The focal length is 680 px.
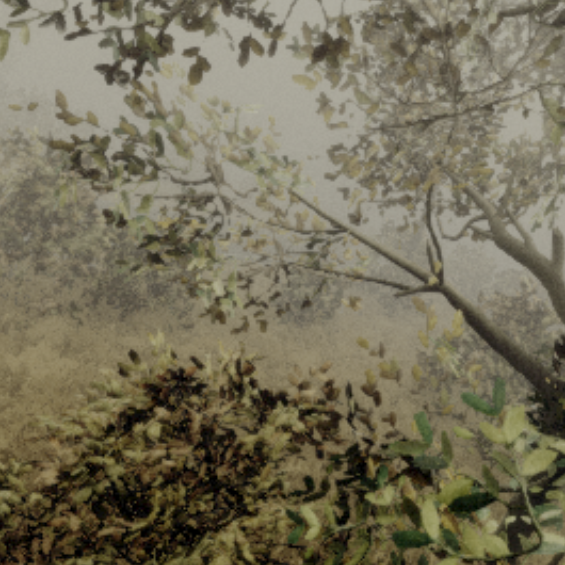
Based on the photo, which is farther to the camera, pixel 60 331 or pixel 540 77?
pixel 60 331

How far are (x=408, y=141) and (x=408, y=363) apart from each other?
9.83 meters

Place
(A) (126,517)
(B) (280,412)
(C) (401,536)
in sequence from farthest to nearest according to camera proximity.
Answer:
(B) (280,412) > (A) (126,517) > (C) (401,536)

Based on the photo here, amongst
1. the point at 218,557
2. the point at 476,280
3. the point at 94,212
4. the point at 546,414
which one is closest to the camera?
the point at 218,557

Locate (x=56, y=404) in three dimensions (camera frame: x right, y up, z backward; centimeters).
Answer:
(-303, -172, -964)

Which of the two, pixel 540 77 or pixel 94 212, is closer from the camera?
pixel 540 77

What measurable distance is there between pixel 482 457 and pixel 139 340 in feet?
23.3

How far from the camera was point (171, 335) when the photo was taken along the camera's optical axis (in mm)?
14727

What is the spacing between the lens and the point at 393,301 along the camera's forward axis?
84.6ft

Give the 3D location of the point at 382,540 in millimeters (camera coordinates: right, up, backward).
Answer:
(654, -1671, -4209)

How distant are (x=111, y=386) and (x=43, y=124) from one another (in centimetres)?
3497

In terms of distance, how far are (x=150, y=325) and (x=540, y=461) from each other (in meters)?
12.8

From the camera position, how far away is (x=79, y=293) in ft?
51.4

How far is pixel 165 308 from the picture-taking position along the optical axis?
16573 mm

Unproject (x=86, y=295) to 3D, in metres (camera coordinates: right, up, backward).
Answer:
(-4.26, -0.39, -15.85)

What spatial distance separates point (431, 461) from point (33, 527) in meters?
3.77

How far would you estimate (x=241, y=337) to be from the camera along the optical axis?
1641cm

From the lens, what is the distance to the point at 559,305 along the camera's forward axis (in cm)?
663

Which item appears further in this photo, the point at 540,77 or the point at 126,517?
the point at 540,77

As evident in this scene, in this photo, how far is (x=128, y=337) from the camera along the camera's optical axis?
44.7ft

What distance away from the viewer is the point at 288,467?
9.62 metres

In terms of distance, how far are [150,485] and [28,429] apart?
4.68 metres

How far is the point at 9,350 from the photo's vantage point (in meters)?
11.5
